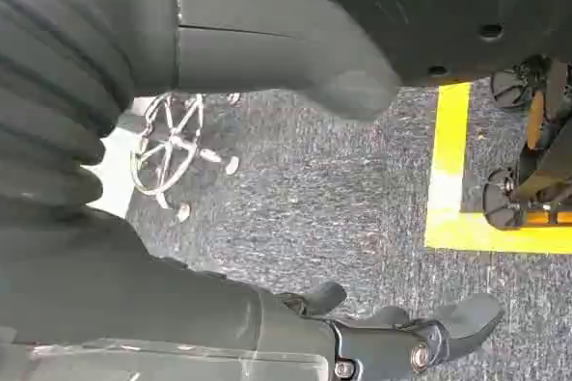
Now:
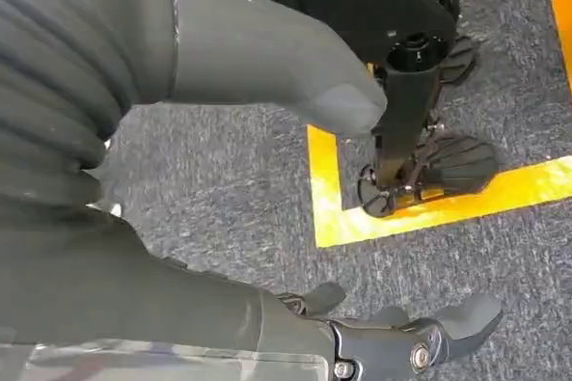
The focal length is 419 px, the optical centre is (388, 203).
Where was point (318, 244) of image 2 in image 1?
[427, 243]
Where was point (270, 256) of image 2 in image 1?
[373, 242]
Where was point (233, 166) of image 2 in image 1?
[351, 141]
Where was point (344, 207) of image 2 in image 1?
[463, 210]
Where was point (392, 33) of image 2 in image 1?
out of view
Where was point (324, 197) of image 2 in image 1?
[442, 193]
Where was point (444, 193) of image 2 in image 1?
out of view
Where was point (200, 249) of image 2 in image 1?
[305, 218]
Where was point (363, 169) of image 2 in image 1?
[493, 173]
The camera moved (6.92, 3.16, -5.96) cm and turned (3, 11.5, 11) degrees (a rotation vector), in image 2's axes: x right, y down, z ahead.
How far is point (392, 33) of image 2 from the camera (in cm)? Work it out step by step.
In image 1: out of view, so can't triangulate
Estimated depth ≈ 31.2 cm
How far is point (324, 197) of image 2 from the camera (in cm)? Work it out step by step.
In image 1: (442, 193)
Lens distortion: small
Without the rotation = (442, 193) rotated by (-3, -11.5, -11) degrees = (357, 213)
Parallax in x = 357 − 324 = 33 px
Pixels from centre = 357 − 388 = -31 px
Depth = (focal length × move right − pixels from centre × move ahead) / parallax = (419 × 6.92 − (-31) × (-5.96)) / 33 = (2899.48 − 184.76) / 33 = 2714.72 / 33 = 82.3 cm
